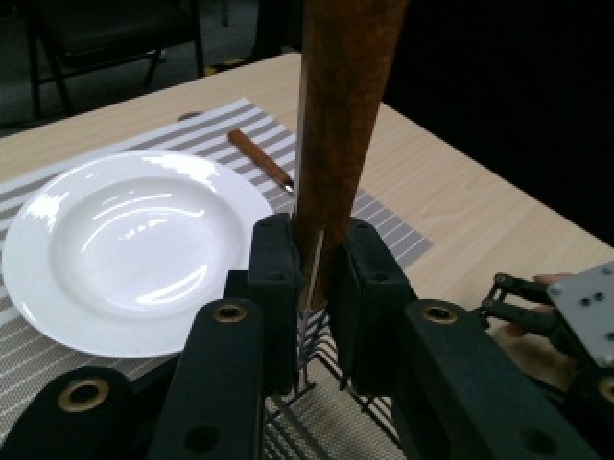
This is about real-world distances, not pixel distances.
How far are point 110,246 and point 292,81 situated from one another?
364mm

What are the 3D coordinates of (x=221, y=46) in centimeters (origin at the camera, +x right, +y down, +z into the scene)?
(-40.4, -86.3, 193.1)

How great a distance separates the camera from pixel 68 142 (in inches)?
16.65

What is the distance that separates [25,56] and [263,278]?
2122mm

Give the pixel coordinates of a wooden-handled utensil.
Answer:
[340, 115]

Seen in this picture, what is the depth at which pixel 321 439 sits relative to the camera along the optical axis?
0.27 metres

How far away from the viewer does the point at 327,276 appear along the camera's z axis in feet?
0.32

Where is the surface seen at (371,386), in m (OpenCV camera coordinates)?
(0.013, 0.031, 0.084)

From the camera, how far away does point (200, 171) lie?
1.247ft

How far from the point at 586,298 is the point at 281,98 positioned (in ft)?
1.37

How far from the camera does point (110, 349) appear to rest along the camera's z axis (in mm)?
254

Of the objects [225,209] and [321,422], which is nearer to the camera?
[321,422]

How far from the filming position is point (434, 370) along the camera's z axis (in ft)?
0.20

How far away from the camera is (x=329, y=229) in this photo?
0.283 ft

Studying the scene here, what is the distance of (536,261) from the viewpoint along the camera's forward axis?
16.69 inches

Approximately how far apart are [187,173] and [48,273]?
14.4cm

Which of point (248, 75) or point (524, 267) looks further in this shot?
point (248, 75)

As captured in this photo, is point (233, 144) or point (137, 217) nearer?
point (137, 217)
